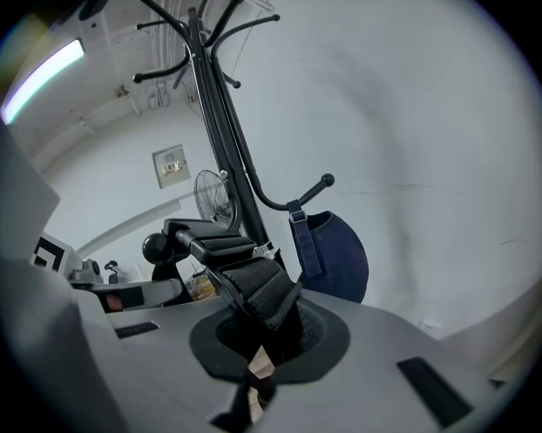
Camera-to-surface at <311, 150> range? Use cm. 53.7 centimeters
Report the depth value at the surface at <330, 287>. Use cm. 15.7 centimeters
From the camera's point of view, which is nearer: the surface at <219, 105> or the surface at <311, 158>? the surface at <219, 105>
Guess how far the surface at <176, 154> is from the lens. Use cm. 168.8 centimeters
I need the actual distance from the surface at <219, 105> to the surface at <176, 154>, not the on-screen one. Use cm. 221.1 centimeters
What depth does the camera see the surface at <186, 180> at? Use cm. 177.6 centimeters
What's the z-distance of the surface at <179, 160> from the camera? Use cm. 171.7 centimeters
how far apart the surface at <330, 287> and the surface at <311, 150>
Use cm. 55.6 centimeters
